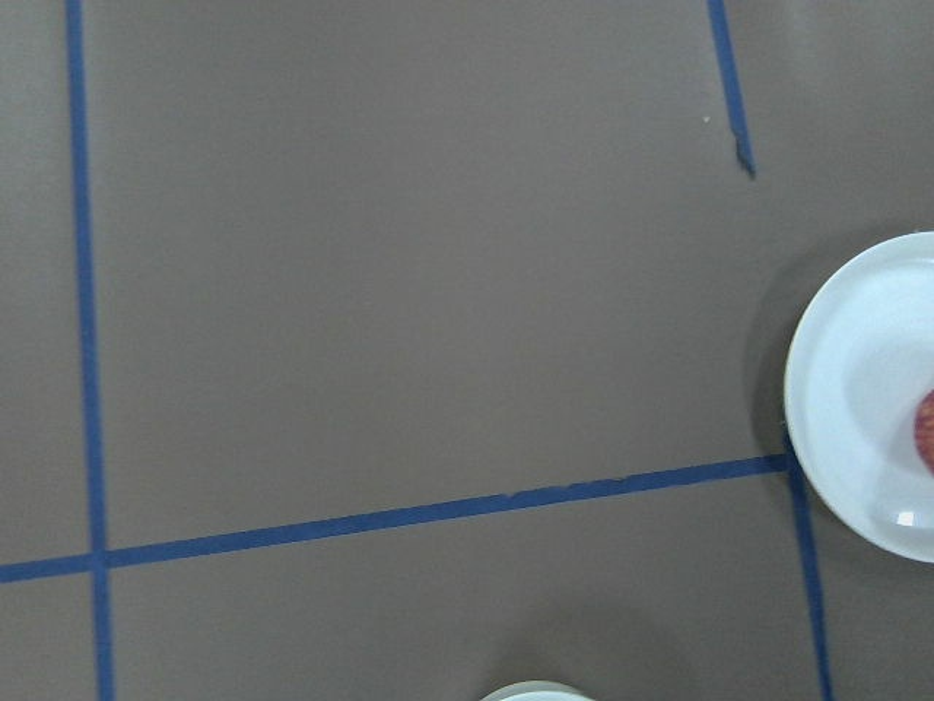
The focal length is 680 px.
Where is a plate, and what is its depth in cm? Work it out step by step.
Pixel: (861, 357)
Opposite edges: (859, 256), (859, 533)
Size in the image = 533 - 256 = 277 px
Real size ≈ 15.6 cm
Depth = focal length · real size / size in the image = 680 · 15.6 / 277 = 38.3 cm
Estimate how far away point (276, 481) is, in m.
0.39
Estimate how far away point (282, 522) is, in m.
0.39
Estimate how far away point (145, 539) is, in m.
0.39
